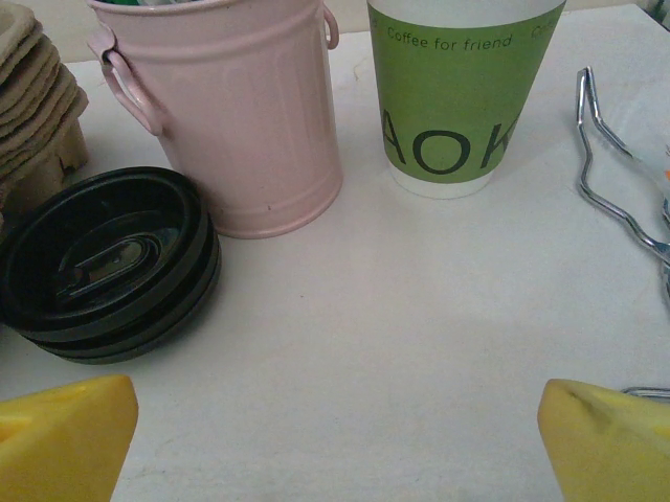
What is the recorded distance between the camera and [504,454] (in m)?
0.143

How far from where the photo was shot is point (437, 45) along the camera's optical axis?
0.154 metres

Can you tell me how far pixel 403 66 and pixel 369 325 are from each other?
0.111 meters

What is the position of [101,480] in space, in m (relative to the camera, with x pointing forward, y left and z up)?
(0.082, 0.047, -0.046)

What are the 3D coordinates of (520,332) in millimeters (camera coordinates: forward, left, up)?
(171, -79, -34)

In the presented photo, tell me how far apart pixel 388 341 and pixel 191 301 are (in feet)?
0.275

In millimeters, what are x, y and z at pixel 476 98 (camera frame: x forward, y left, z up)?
(171, -60, 64)

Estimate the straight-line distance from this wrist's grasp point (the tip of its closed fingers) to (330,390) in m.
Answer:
0.073

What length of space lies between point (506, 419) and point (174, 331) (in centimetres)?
13.3

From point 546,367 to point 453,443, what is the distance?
49 mm

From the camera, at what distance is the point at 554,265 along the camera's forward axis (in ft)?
0.626

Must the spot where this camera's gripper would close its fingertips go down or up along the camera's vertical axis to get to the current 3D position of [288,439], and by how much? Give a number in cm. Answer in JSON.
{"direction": "down", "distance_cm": 3.7}

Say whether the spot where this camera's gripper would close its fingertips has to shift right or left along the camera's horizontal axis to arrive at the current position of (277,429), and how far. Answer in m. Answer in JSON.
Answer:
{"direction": "left", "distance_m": 0.022}

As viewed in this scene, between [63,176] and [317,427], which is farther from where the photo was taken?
[63,176]

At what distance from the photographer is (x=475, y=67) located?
0.159 meters

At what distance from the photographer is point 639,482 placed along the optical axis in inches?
2.60

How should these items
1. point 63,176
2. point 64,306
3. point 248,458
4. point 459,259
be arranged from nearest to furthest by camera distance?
point 248,458 < point 64,306 < point 459,259 < point 63,176

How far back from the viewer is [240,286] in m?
0.201

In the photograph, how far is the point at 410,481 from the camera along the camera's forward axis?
141 mm

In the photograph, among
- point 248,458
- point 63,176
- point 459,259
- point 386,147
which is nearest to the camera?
point 248,458

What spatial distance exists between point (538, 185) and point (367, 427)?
0.522 ft

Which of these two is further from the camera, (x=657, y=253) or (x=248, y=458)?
(x=657, y=253)

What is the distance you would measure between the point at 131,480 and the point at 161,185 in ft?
0.399

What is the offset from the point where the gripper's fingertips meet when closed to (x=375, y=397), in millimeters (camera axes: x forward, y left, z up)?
(66, -15, -24)

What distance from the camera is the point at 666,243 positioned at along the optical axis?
0.190 metres

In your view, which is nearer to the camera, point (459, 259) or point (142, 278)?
point (142, 278)

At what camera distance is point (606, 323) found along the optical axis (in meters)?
0.170
